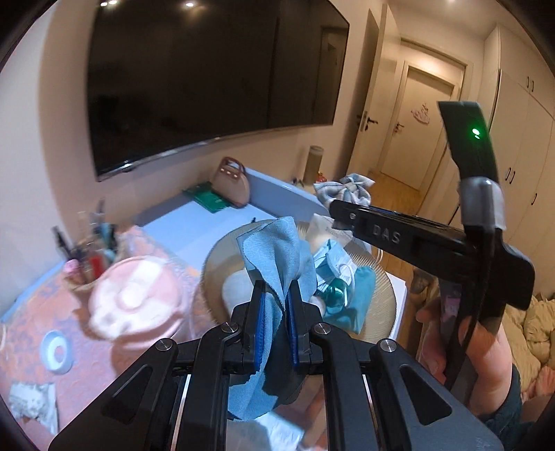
closer to camera (the round woven tray at pixel (378, 295) vs the point at (263, 183)): round woven tray at pixel (378, 295)
shallower of the blue table at pixel (180, 225) and the pink lidded dish at pixel (135, 295): pink lidded dish
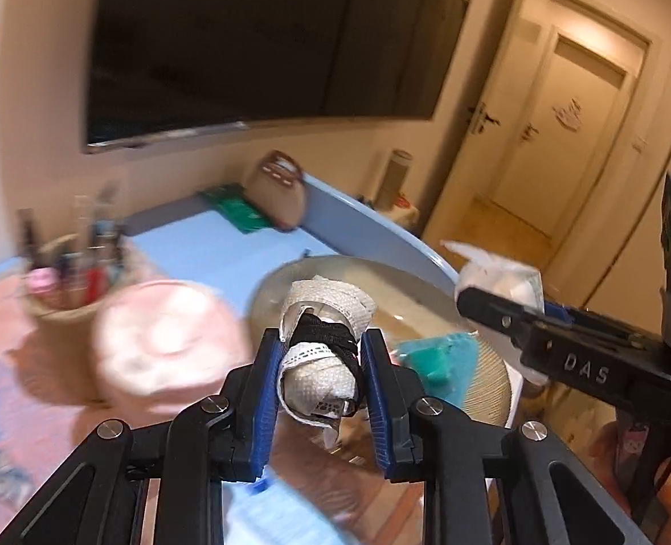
closer to camera (the point at (447, 312) vs the round pink lidded container at pixel (167, 344)): round pink lidded container at pixel (167, 344)
shallower of the point at (118, 87) and the point at (326, 289): point at (326, 289)
